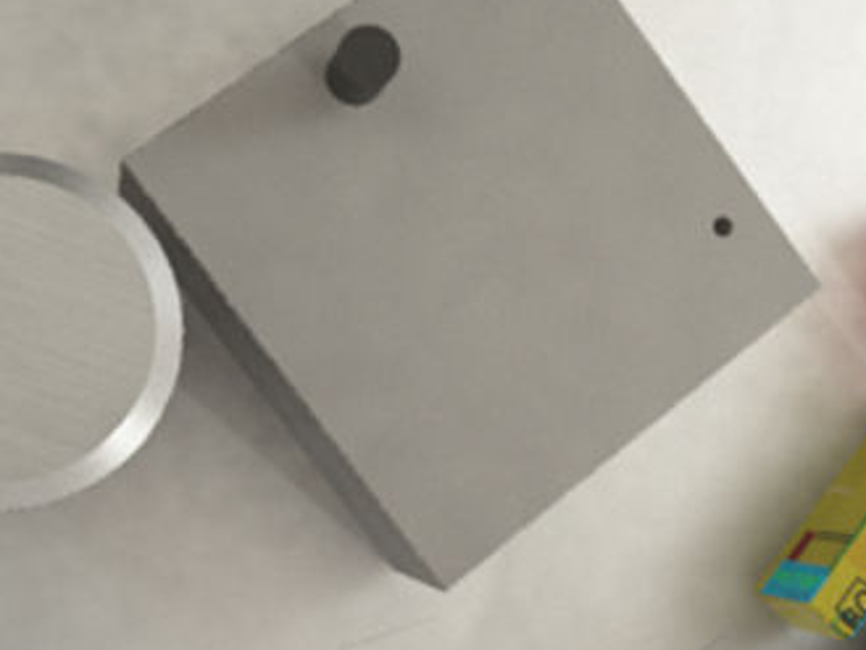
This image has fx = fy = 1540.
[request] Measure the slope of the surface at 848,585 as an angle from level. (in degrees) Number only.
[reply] 0
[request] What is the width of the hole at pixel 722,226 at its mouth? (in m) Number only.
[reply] 0.005
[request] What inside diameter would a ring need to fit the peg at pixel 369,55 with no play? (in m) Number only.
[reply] 0.012
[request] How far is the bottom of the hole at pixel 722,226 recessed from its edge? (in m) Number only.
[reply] 0.007
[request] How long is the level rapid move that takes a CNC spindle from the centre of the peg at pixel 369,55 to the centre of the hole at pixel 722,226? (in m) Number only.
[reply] 0.085
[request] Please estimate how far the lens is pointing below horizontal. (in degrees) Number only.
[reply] 77
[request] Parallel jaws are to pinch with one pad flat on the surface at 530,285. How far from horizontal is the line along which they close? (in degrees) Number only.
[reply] 90
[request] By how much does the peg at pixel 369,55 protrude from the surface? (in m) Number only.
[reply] 0.017
